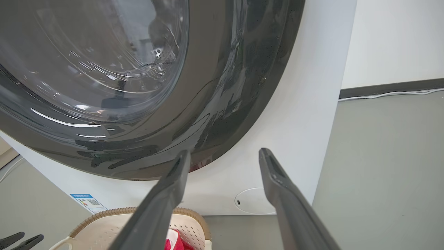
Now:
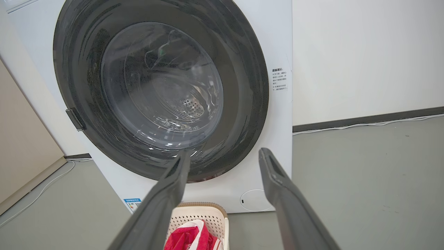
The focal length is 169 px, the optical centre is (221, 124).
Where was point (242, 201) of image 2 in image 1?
[238, 202]
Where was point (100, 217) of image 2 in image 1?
[53, 212]
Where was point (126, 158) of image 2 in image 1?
[39, 145]
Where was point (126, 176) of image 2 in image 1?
[60, 168]
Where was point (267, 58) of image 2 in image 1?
out of view
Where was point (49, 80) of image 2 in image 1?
out of view
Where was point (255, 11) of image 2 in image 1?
out of view
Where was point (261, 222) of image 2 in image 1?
[264, 228]
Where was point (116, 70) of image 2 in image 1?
out of view
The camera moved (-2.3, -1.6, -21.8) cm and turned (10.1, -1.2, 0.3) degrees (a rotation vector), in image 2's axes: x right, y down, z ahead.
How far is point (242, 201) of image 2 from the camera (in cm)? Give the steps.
In image 1: (238, 202)
Lens distortion: small
Without the rotation = (238, 202) rotated by (-10.1, 1.2, -0.3) degrees = (244, 242)
Parallax in y = 242 − 201 = 41 px
Pixels from centre = 242 − 124 = 118 px
Depth = (focal length × move down − pixels from centre × move ahead) ÷ parallax = (169 × (-1.6) − 118 × (-21.8)) ÷ 41 = (-270.4 − (-2572.4)) ÷ 41 = 2302 ÷ 41 = 56.1 cm
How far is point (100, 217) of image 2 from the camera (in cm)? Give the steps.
In image 1: (53, 212)
Lens distortion: too large to triangulate
Depth by eye ≈ 68.2 cm
